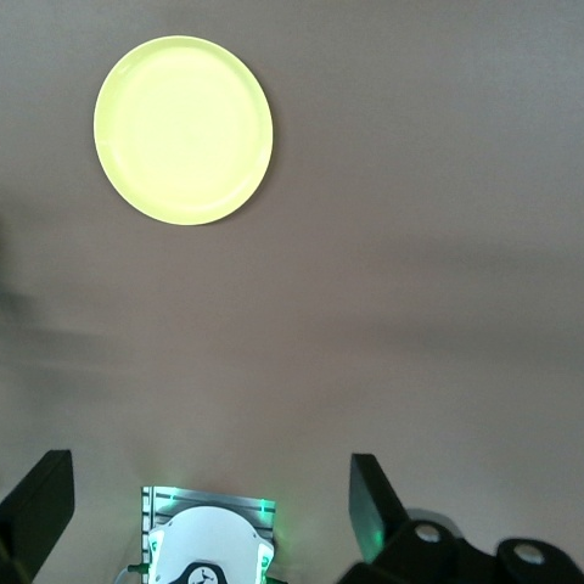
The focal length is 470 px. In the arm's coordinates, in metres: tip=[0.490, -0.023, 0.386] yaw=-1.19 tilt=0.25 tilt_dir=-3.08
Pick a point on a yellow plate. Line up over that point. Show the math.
Yellow plate: pixel (180, 118)
Spot straight below the gripper: (261, 228)
Offset right in the image ≈ -0.084 m
Offset up in the image ≈ 0.116 m
Image right, in the arm's axes = (cos(yaw), sin(yaw)) = (cos(-1.19), sin(-1.19)) = (0.372, -0.928)
Image up, in the arm's axes = (-sin(yaw), cos(yaw)) = (0.928, 0.372)
Move = offset right * image right + offset up * image up = -0.084 * (0.372, -0.928) + 0.116 * (0.928, 0.372) = (0.076, 0.121) m
New position = tip + move = (0.490, -0.023) + (0.076, 0.121) = (0.566, 0.098) m
Distance to move = sqrt(0.076^2 + 0.121^2) = 0.143 m
Lined up before moving (within 0.02 m)? 0.143 >= 0.02, so no
